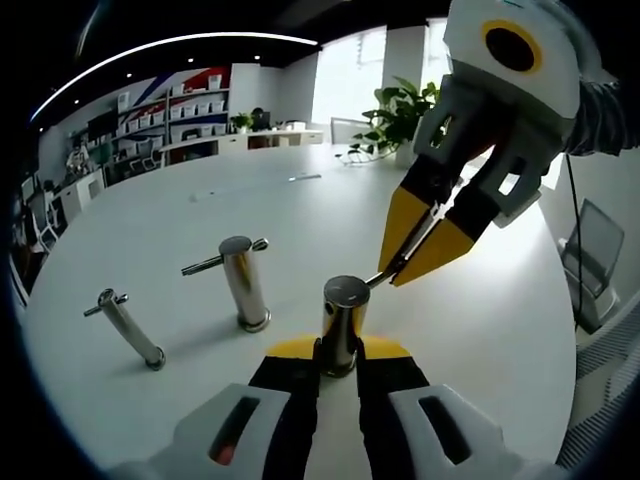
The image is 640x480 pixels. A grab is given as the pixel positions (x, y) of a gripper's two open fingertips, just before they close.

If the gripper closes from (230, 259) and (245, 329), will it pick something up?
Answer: Yes

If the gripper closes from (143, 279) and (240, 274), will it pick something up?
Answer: No

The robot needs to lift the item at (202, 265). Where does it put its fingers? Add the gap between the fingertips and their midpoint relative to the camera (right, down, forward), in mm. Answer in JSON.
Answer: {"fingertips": [[178, 303], [289, 271]], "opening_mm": 77, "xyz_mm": [-62, 27, 118]}

